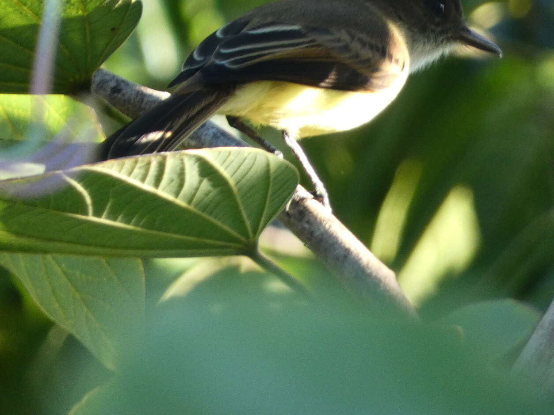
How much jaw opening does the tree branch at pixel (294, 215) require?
1.1 cm
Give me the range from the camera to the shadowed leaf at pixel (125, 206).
46.2 cm
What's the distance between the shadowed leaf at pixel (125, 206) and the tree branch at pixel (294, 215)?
8.3 cm
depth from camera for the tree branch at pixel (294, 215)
52.8 cm
